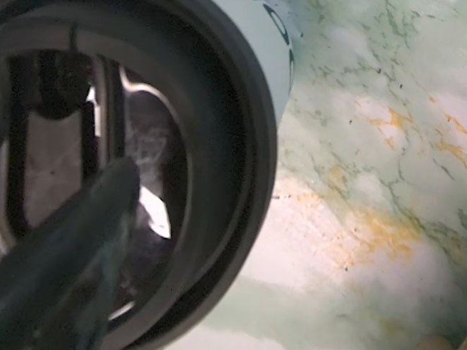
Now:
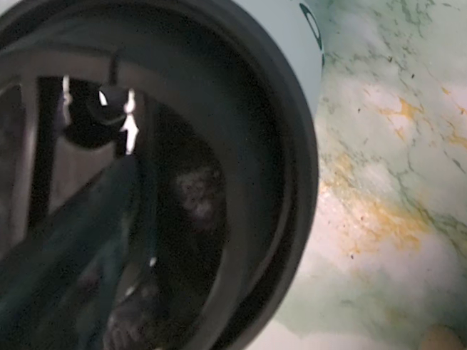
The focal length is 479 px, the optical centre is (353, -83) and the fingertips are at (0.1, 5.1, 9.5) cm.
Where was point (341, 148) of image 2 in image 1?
[333, 160]
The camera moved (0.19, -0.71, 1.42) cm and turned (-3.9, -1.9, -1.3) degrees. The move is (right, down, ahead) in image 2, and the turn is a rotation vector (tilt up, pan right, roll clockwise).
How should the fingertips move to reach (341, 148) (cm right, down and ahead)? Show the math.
Same point in image 1: (333, 160)
Lens distortion: small
With the camera's turn undone = (333, 160) rotated by (3.9, 1.9, 1.3) degrees = (344, 120)
Shift in y = 120 - 148 = -28 px
Pixels from centre = 120 - (-83) = 203 px
Depth = (focal length · move down - pixels from centre · move ahead) / shift = (479 · (-0.71) - 203 · 1.42) / (-28) = (-340.09 - 288.26) / (-28) = -628.35 / (-28) = 22.4 cm
Right of the camera ≈ -0.6 cm
Down from the camera ≈ 10.1 cm
From the fingertips = (right, down, depth) - fingertips = (-0.6, 10.1, 22.4) - (0.1, 5.1, 9.5) = (-0.7, 5.0, 12.9) cm
Between the fingers? no
